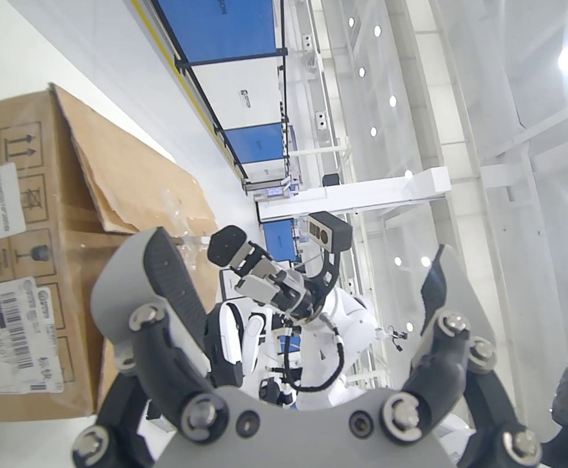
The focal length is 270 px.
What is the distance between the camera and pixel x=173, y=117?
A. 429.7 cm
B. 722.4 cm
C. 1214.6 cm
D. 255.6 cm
D
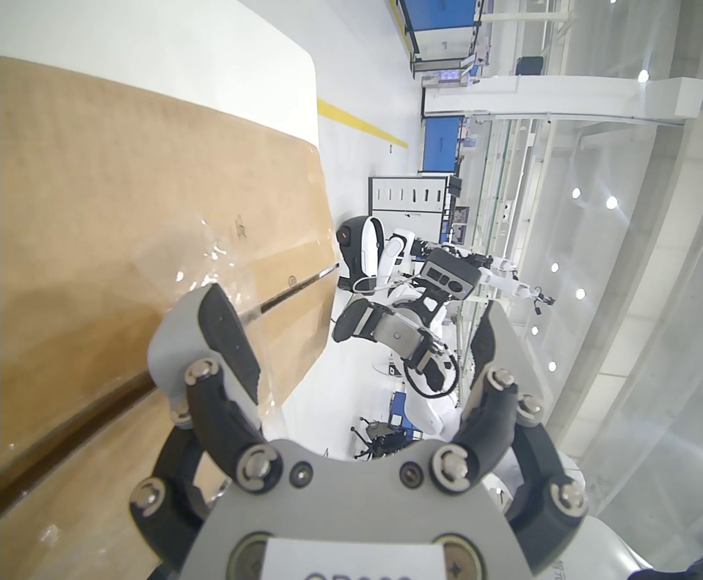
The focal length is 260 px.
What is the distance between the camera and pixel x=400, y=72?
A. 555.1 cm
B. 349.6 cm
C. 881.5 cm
B
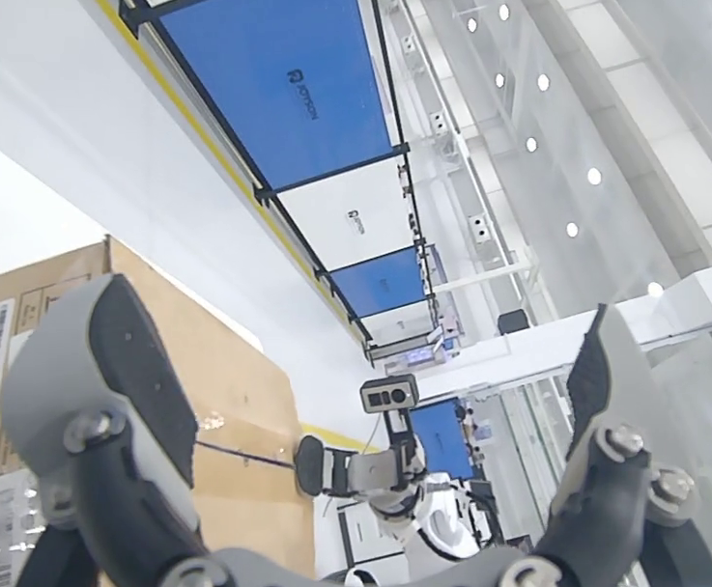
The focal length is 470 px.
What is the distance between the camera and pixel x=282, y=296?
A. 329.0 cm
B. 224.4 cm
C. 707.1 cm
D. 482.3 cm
A
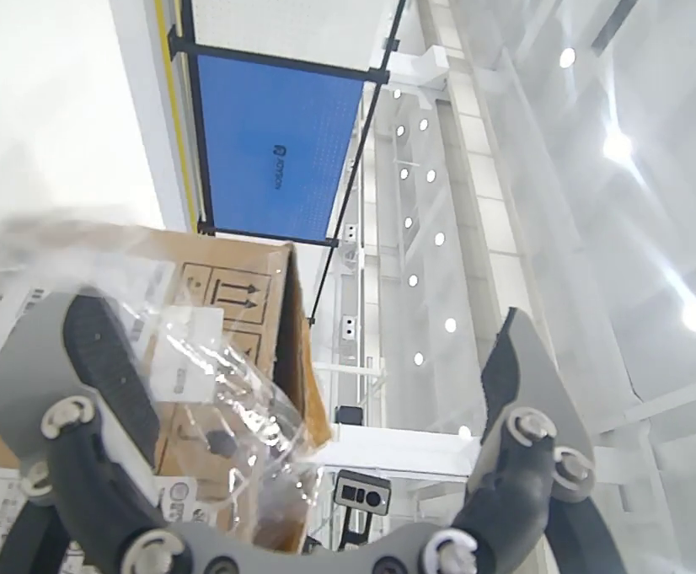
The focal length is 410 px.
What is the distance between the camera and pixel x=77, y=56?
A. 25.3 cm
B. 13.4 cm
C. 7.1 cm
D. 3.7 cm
A
